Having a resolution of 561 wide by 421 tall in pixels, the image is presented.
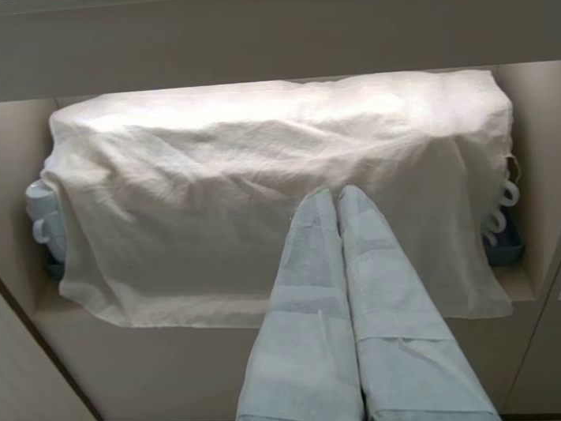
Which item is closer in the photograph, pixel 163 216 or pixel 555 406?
pixel 163 216

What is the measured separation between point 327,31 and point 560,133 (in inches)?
14.30

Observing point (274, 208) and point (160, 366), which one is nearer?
point (274, 208)

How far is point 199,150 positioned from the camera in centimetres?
81.9

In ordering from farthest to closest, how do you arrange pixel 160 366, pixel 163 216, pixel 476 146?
pixel 160 366
pixel 163 216
pixel 476 146

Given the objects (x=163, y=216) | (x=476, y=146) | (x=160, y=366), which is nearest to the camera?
(x=476, y=146)

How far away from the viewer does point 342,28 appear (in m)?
0.497

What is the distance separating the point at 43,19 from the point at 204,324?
1.608 feet

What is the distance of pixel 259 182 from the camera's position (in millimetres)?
782

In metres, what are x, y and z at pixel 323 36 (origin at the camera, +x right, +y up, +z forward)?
(0.043, 0.168, 0.505)

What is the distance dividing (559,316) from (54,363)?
85.1 cm

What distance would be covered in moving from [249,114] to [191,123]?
3.74 inches

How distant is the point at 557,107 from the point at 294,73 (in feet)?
1.219

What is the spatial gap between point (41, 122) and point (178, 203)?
301 mm

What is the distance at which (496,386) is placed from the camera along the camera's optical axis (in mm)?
930

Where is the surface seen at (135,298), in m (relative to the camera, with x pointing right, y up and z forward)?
(-0.236, -0.144, 0.837)

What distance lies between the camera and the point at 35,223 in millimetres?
805

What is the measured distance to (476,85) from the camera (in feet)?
2.686

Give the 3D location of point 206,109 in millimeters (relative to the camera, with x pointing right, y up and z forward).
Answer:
(-121, 165, 854)

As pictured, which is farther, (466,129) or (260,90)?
(260,90)

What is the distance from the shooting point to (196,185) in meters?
0.795

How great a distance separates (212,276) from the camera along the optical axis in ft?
2.731

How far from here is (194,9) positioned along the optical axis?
0.492 metres
